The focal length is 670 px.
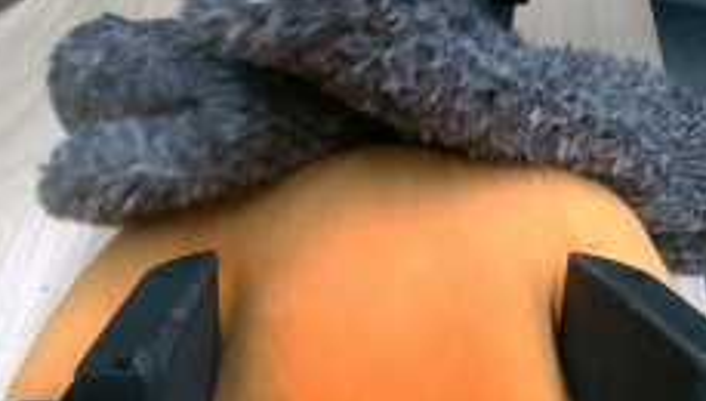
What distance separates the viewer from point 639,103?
0.431 ft

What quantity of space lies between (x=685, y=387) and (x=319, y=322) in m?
0.049

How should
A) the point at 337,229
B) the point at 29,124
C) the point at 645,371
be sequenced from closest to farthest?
the point at 645,371
the point at 337,229
the point at 29,124

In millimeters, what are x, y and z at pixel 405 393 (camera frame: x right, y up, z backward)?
(7, -28, -94)

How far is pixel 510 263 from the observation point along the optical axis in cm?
9.0

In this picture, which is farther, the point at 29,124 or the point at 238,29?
the point at 29,124

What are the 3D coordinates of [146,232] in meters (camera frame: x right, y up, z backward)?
(-0.033, -0.005, -0.107)

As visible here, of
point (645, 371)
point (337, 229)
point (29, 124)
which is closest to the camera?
point (645, 371)

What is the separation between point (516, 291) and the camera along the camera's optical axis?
8.8cm

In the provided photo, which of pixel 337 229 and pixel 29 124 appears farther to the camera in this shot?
pixel 29 124

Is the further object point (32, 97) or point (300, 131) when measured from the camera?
point (32, 97)

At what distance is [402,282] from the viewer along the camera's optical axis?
0.101 metres

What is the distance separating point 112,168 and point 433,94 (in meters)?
0.053

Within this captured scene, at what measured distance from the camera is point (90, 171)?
109mm

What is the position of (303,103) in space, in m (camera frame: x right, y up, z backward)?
(-0.008, 0.016, -0.112)

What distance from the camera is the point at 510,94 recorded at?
0.349 feet

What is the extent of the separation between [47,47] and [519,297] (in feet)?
0.864

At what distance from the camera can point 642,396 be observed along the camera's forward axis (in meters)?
0.076

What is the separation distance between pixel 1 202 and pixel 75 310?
157mm

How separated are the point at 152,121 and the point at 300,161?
0.091 ft

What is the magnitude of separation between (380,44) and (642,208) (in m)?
0.068

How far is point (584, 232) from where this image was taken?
0.320 ft

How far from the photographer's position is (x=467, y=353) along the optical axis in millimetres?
94
